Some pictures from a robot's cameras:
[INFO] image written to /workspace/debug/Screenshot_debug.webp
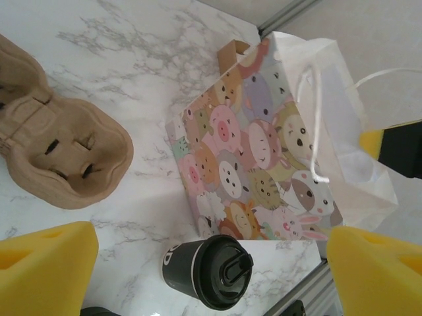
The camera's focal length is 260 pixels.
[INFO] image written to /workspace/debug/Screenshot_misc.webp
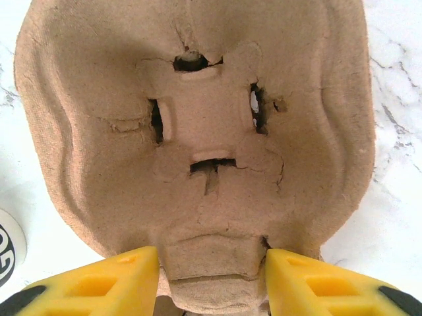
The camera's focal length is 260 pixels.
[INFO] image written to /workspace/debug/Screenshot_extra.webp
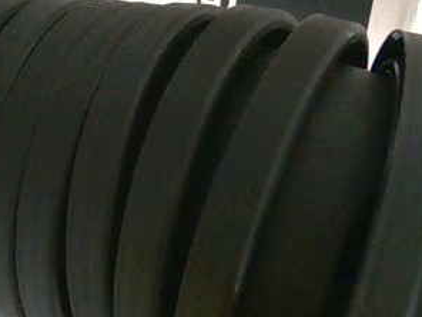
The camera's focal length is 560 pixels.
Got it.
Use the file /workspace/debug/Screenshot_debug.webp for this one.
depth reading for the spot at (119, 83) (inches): 16
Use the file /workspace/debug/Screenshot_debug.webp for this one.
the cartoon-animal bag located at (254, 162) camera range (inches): 11
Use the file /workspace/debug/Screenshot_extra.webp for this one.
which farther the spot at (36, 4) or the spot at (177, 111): spot at (36, 4)
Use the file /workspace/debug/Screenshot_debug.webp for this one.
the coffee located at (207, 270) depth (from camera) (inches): 12
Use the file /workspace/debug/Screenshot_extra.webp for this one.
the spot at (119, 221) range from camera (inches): 4
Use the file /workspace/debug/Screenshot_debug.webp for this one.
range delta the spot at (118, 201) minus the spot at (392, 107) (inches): -9
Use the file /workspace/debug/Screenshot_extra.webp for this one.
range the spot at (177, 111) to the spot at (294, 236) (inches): 1
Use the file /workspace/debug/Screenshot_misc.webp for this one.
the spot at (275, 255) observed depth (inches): 3
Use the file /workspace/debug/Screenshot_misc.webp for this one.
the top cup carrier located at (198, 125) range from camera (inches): 5
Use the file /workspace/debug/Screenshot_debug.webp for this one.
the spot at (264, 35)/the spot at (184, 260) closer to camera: spot at (184, 260)
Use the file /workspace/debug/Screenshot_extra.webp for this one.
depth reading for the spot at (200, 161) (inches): 4
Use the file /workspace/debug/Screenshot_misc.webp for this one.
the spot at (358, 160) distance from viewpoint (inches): 3
